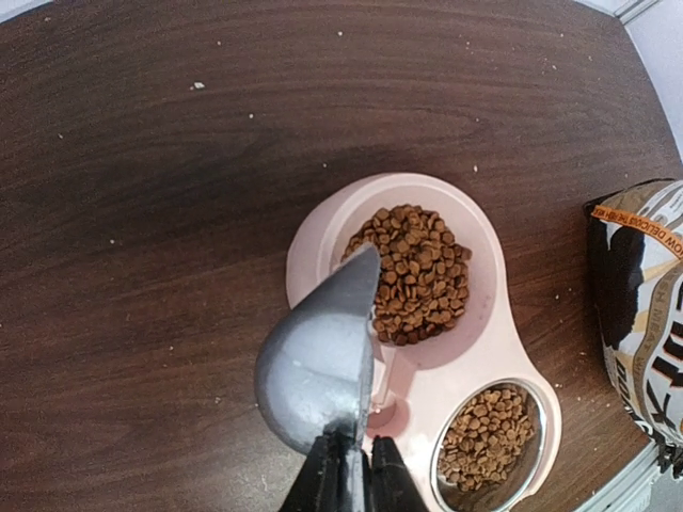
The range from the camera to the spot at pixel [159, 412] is 9 inches.
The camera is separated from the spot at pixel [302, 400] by 4 inches.
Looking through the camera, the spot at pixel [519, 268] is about 12 inches away.
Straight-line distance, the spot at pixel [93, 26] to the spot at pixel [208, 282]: 11 inches.
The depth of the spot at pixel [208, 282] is 10 inches.
